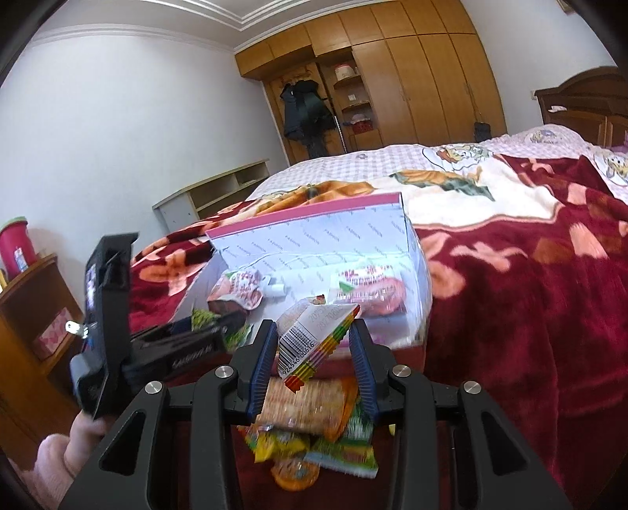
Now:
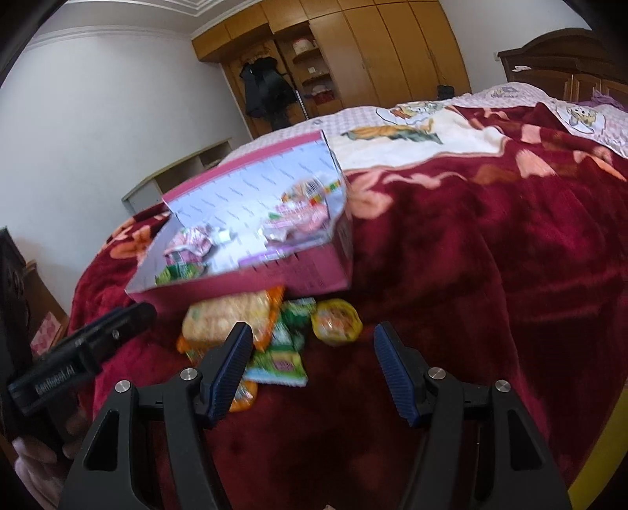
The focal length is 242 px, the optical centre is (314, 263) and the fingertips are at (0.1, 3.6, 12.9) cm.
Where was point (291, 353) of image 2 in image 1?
[365, 447]
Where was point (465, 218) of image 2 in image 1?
[534, 313]
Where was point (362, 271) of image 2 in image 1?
[432, 357]
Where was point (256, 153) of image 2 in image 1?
[322, 205]
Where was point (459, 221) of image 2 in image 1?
[529, 316]
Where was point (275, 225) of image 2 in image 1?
[349, 299]
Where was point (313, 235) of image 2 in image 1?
[393, 323]
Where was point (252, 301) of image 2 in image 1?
[325, 391]
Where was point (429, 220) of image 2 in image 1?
[501, 311]
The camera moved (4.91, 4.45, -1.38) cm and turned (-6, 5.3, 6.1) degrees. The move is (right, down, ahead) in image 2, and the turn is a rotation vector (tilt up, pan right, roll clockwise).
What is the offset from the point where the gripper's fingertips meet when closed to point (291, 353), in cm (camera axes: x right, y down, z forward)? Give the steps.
Match in image 1: (365, 447)
Lens distortion: too large to triangulate
Estimated depth ≈ 15.2 cm
Right of the camera ≈ -1.5 cm
Down from the camera ≈ 5.9 cm
From the fingertips = (right, down, depth) − fingertips = (-1.5, 5.9, 15.2) − (0.1, 3.6, 12.9) = (-1.6, 2.3, 2.3) cm
Between the fingers? no
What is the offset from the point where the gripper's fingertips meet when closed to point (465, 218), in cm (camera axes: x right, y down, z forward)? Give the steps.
Match in image 1: (534, 313)
Lens distortion: too large to triangulate
Estimated depth ≈ 16.2 cm
Right of the camera ≈ 11.9 cm
Down from the camera ≈ -3.6 cm
From the fingertips = (right, down, depth) − fingertips = (11.9, -3.6, 16.2) − (0.1, 3.6, 12.9) = (11.8, -7.2, 3.3) cm
Between the fingers? no
